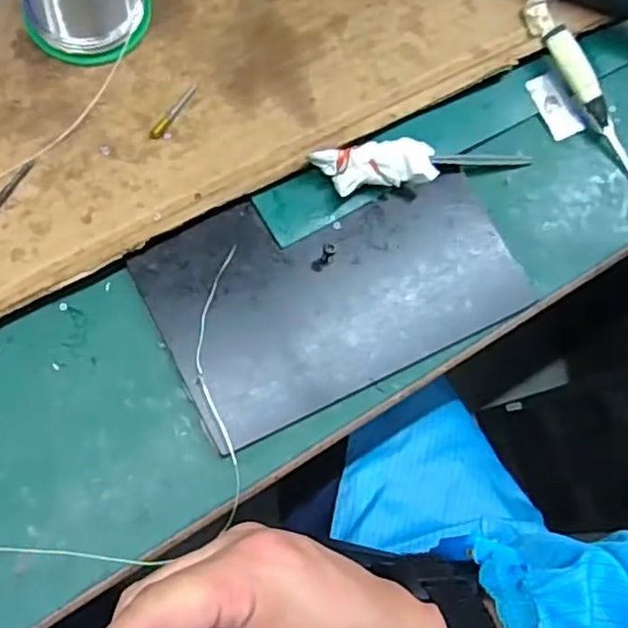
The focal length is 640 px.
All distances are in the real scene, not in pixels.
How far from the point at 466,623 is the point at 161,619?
11.7cm

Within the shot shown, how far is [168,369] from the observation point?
0.321 m

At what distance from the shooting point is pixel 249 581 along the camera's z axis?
20.7 centimetres

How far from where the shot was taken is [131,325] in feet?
1.064

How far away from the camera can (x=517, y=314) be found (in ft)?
1.196

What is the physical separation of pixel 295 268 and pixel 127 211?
0.093 metres

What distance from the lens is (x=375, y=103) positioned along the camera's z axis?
0.374m

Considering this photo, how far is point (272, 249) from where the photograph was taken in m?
0.346

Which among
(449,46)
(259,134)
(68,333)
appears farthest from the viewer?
(449,46)

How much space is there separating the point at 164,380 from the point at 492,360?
0.935 metres

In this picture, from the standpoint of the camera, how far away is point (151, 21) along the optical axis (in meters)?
0.368

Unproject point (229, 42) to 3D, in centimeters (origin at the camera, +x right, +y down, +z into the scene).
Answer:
(-4.9, -14.9, 37.4)

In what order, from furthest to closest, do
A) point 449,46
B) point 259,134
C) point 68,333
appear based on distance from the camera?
point 449,46
point 259,134
point 68,333

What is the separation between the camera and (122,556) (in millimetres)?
289

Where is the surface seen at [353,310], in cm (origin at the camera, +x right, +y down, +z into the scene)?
(1.9, -0.1, 34.7)

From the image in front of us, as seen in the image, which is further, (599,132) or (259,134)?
(599,132)

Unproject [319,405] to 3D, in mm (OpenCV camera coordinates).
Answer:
(2, 47, 329)

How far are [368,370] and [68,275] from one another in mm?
161

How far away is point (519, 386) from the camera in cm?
115.2

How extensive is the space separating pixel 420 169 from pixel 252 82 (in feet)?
0.341

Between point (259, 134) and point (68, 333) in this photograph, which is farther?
point (259, 134)

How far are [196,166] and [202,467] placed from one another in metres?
0.158

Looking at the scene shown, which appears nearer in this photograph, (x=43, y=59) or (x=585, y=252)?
(x=43, y=59)
